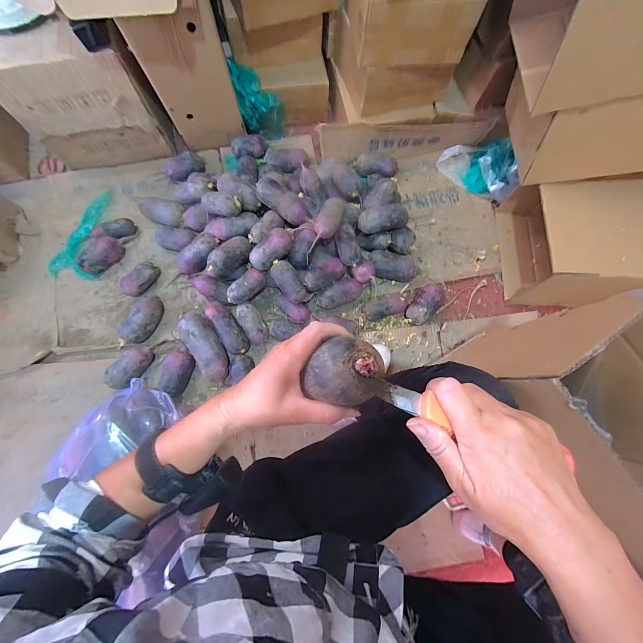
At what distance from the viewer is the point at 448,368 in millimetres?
391

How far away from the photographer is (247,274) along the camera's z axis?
75.1 centimetres

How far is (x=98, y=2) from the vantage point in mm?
526

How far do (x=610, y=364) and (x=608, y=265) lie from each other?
0.396 metres

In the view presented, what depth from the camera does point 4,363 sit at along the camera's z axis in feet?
2.432

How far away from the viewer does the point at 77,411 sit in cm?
75.7

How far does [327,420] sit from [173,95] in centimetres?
88.5

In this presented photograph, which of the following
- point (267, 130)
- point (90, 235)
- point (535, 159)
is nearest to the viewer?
point (535, 159)

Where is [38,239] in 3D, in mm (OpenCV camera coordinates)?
(-788, -227, 818)

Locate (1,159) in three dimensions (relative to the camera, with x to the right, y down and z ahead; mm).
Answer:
(-846, -427, 776)

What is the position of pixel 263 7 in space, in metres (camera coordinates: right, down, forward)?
(-0.138, -0.747, 0.698)

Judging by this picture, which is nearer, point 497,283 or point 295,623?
point 295,623

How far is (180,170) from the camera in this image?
0.851 meters

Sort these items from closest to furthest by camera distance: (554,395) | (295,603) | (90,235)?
(295,603)
(554,395)
(90,235)

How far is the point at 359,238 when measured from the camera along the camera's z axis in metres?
0.841

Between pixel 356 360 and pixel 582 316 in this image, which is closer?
pixel 356 360

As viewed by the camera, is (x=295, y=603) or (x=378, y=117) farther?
(x=378, y=117)

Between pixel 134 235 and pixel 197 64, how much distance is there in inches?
17.90

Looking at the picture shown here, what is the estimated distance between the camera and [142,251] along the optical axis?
0.843 metres

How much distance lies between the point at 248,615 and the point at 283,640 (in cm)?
2.4

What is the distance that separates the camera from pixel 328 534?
33.0cm

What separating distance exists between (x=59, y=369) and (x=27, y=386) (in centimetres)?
8.1

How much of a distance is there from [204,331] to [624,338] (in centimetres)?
79.5
